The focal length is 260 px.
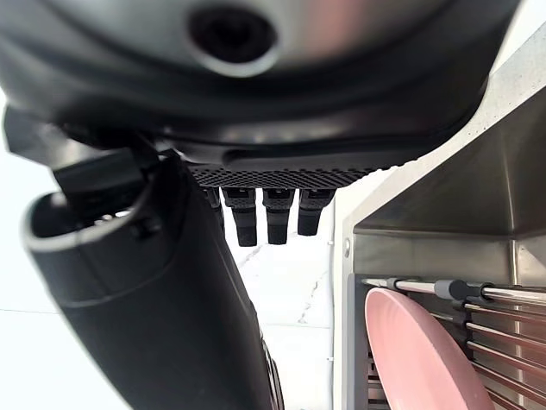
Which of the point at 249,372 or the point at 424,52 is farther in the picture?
the point at 249,372

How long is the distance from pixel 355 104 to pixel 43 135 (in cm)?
6.0

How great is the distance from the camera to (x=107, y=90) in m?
0.046

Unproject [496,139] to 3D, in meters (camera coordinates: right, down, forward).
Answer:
(0.119, -0.035, 0.139)

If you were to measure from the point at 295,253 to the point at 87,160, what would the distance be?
53.4cm

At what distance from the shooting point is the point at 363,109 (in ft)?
0.170

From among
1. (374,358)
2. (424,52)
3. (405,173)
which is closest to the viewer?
(424,52)

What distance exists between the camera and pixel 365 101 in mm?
50

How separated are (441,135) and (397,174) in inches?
8.31

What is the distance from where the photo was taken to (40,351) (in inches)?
20.26

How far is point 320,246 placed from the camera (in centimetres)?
56.2

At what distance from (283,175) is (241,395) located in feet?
0.222

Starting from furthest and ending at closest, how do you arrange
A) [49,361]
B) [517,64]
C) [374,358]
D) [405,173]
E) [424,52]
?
[49,361] > [374,358] > [405,173] > [517,64] > [424,52]

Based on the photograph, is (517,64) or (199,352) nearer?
(199,352)

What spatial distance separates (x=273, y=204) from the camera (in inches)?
6.50

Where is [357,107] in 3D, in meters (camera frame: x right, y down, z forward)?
(0.016, -0.019, 0.051)

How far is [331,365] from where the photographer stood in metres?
0.525

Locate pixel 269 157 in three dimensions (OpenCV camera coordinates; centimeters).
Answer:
(-0.1, -1.1, 6.3)

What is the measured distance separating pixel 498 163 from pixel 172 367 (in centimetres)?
20.5

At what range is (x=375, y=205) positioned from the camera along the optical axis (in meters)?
0.329

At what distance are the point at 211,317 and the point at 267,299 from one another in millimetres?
526

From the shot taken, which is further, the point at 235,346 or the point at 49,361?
the point at 49,361

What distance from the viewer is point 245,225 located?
17.4 cm
